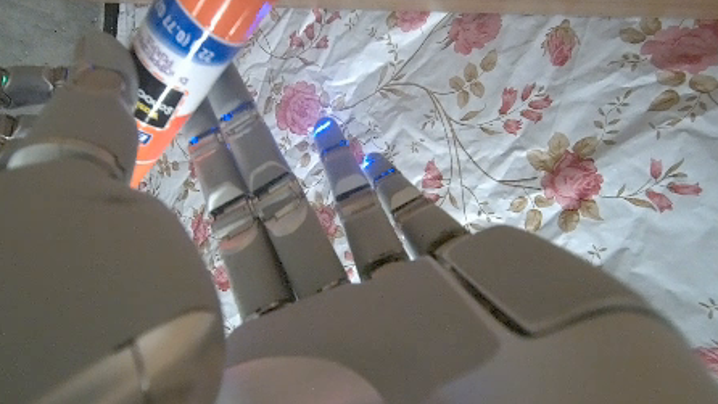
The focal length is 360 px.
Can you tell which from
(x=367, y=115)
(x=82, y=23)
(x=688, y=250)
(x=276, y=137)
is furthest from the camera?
(x=82, y=23)

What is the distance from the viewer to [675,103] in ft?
1.316

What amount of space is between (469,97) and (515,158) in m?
0.090

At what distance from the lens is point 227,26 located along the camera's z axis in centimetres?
9.3

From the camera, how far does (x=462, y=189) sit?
478 millimetres

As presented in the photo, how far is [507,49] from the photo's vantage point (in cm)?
46.1

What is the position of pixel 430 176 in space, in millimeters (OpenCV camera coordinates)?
(92, -32, 494)

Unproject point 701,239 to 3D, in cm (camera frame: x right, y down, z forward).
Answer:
(32.8, 3.3, 39.0)

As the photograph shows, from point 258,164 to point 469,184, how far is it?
15.53 inches

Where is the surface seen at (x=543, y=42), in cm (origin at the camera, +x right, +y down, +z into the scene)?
(21.2, -17.1, 44.9)

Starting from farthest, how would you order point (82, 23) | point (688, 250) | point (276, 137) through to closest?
point (82, 23)
point (276, 137)
point (688, 250)

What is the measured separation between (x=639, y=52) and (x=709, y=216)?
165mm

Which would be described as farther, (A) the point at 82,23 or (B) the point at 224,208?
(A) the point at 82,23

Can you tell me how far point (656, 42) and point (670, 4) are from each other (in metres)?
0.041

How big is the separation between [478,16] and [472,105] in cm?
10.4

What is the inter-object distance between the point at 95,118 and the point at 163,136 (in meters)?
0.041

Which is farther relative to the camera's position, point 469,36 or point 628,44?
point 469,36

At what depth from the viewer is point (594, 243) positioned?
1.392 feet

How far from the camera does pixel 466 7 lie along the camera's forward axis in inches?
18.02

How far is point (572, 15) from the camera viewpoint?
0.437 metres

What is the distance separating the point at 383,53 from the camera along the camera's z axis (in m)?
0.522

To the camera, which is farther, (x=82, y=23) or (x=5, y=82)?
(x=82, y=23)

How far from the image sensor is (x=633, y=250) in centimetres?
41.4
